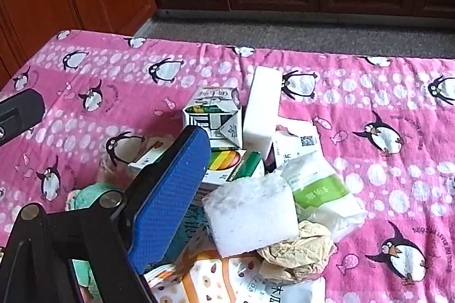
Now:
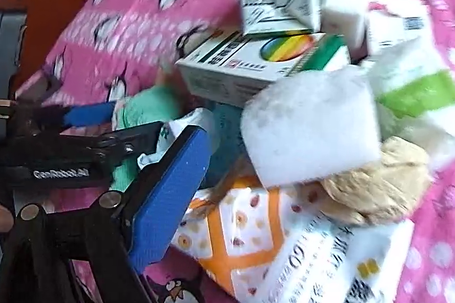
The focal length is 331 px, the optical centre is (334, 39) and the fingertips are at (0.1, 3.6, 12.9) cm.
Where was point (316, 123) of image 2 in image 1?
[259, 211]
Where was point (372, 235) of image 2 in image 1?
[297, 289]
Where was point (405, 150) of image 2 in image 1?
[313, 228]
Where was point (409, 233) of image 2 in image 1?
[323, 288]
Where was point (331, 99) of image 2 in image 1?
[266, 195]
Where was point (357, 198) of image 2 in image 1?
[286, 260]
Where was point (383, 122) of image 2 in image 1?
[296, 210]
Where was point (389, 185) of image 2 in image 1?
[307, 249]
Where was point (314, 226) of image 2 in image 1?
[253, 287]
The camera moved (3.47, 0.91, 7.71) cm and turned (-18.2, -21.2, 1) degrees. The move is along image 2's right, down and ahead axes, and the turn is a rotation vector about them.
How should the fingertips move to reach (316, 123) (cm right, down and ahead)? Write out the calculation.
In image 1: (259, 211)
Lens distortion: too large to triangulate
Depth by eye ≈ 13.4 cm
Right of the camera = (x - centre x) · depth / focal length = (316 - 334) · 13.4 / 331 = -0.7 cm
Down from the camera = (y - centre y) · depth / focal length = (123 - 39) · 13.4 / 331 = 3.4 cm
Offset = (right, down, depth) - fingertips = (-0.7, 3.4, 13.4) - (0.1, 3.6, 12.9) = (-0.8, -0.2, 0.5) cm
Would closing now pinch that exact spot? yes
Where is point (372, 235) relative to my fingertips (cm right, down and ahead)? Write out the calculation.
In image 1: (297, 289)
Lens distortion: too large to triangulate
Depth by eye ≈ 15.5 cm
Right of the camera ≈ 2.0 cm
Down from the camera ≈ 10.6 cm
Offset = (right, down, depth) - fingertips = (2.0, 10.6, 15.5) - (0.1, 3.6, 12.9) = (1.9, 7.0, 2.6) cm
Would closing now pinch that exact spot? no
